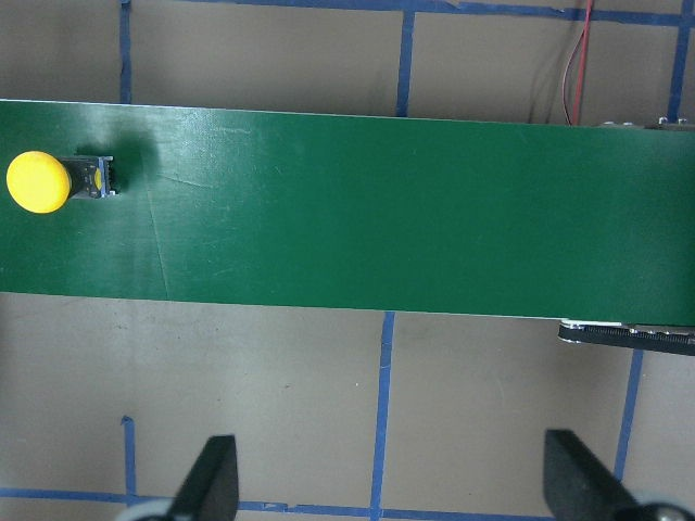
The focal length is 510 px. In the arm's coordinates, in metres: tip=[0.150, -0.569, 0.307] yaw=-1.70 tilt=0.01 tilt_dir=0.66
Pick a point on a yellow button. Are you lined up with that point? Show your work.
Yellow button: pixel (37, 178)
Going straight down, the gripper lands at: (369, 304)
Error right in the picture ≈ -0.215 m
Error up in the picture ≈ 0.098 m
Picture right, in the arm's axes = (cos(yaw), sin(yaw)) = (cos(-1.70), sin(-1.70)) = (-0.129, -0.992)
Picture up, in the arm's axes = (-sin(yaw), cos(yaw)) = (0.992, -0.129)
Move = error right × picture right + error up × picture up = -0.215 × (-0.129, -0.992) + 0.098 × (0.992, -0.129) = (0.125, 0.201) m
Goal = tip + move = (0.150, -0.569) + (0.125, 0.201) = (0.275, -0.368) m
Length of the move = √(0.125² + 0.201²) = 0.237 m
Lined up (within 0.02 m)? 0.237 ≥ 0.02, so no
